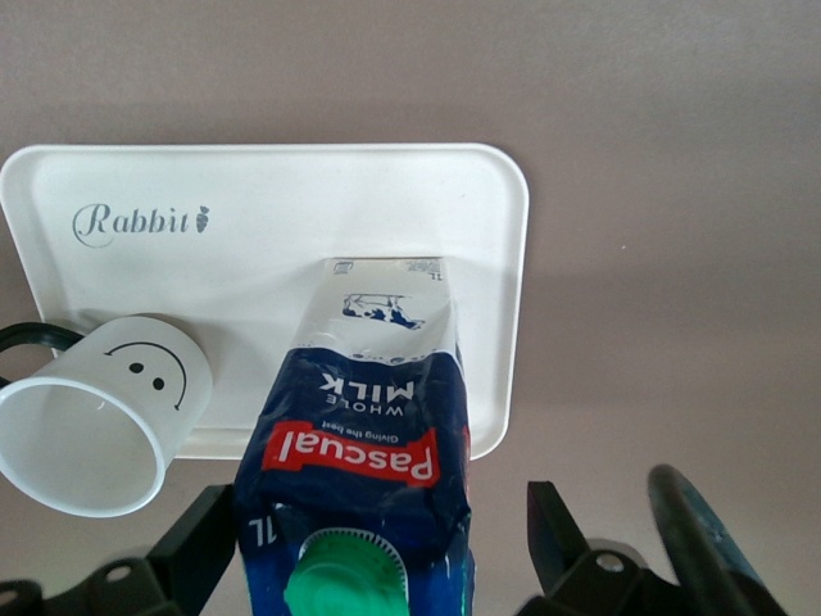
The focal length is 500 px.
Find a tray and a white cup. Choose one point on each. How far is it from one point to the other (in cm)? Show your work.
Tray: at (209, 238), depth ~ 30.2 cm
White cup: at (95, 426), depth ~ 30.8 cm
Offset across the image ~ 13.9 cm
Depth offset = 30.8 - 30.2 = 0.6 cm
Distance = sqrt(offset across the image**2 + depth offset**2) = sqrt(13.9**2 + 0.6**2) = 13.9 cm
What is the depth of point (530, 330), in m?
0.327
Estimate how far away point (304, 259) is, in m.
0.307
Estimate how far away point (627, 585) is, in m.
0.097
